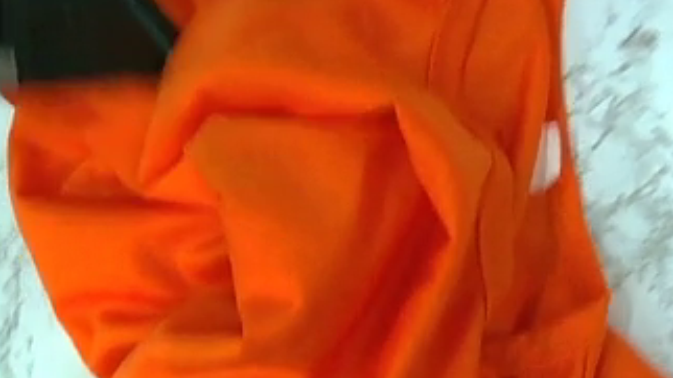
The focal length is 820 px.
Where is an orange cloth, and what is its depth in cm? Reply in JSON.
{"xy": [312, 274], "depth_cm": 27.2}
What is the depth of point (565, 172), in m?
0.309
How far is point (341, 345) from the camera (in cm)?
28.7
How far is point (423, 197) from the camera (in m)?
0.284
